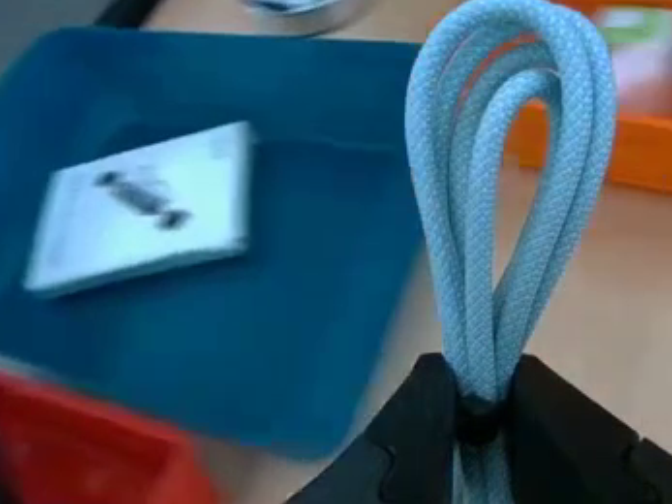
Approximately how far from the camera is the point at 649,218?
275mm

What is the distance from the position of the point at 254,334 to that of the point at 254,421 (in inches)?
1.74

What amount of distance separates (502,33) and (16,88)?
352 millimetres

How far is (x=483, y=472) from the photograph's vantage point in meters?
0.093

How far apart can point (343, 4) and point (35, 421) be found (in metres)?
0.300

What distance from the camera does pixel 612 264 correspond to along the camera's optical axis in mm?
268

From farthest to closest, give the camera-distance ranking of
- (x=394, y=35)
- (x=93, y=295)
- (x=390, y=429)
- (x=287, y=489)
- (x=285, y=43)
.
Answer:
(x=394, y=35) → (x=93, y=295) → (x=285, y=43) → (x=287, y=489) → (x=390, y=429)

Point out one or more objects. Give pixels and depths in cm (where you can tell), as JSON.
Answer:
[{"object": "red bin", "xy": [10, 472], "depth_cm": 28.0}, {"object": "bundled light-blue cable", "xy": [506, 171]}, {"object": "white card", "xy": [144, 210], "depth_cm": 35.2}]

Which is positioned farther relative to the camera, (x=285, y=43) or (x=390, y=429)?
(x=285, y=43)

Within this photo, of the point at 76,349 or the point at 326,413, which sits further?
the point at 76,349

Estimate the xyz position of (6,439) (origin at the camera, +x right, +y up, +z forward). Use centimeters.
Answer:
(-14.3, -8.2, 28.6)

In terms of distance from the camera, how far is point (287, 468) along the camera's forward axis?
26.3 cm

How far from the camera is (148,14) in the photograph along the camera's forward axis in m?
0.484

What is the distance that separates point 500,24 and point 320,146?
27.8 centimetres

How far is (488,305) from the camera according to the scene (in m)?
0.090

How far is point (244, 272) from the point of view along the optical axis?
1.077 ft

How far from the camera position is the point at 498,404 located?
0.297 feet

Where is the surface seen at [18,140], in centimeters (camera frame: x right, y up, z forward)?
(-17.8, 6.3, 37.6)
